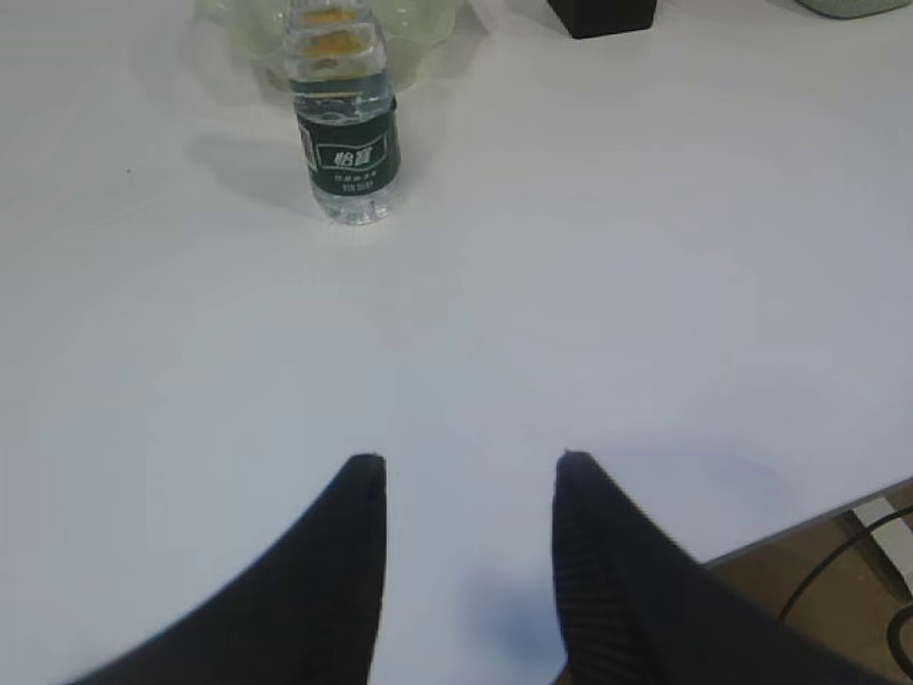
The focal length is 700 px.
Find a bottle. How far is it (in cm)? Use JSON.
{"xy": [334, 39], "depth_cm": 37.4}
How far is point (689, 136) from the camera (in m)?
0.521
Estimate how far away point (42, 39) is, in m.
0.603
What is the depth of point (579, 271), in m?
0.437
